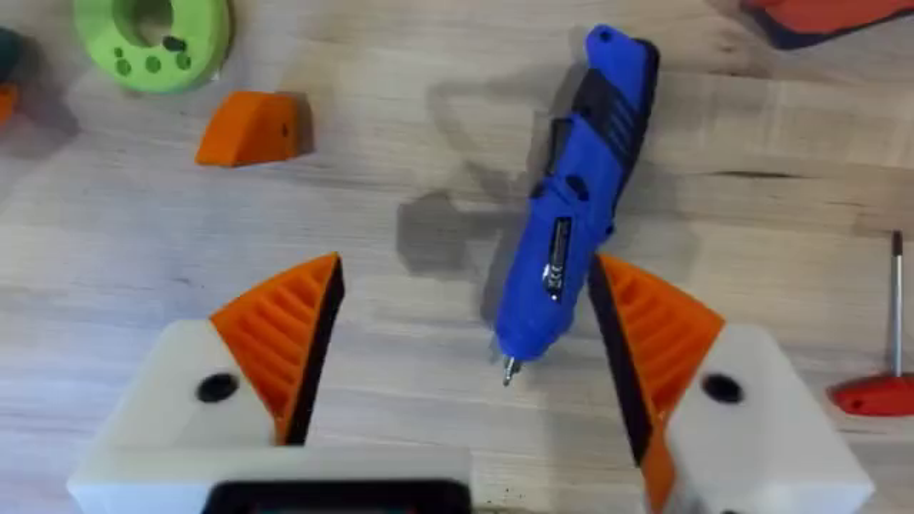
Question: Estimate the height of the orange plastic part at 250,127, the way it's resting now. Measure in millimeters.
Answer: 87 mm.

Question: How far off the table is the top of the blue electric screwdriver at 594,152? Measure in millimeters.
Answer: 44 mm.

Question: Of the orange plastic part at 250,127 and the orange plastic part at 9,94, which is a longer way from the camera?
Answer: The orange plastic part at 9,94.

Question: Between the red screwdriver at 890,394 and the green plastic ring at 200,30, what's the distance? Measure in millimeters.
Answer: 495 mm.

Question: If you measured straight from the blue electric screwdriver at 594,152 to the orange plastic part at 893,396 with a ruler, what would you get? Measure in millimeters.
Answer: 265 mm.

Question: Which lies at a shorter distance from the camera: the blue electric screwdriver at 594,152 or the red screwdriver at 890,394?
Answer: The blue electric screwdriver.

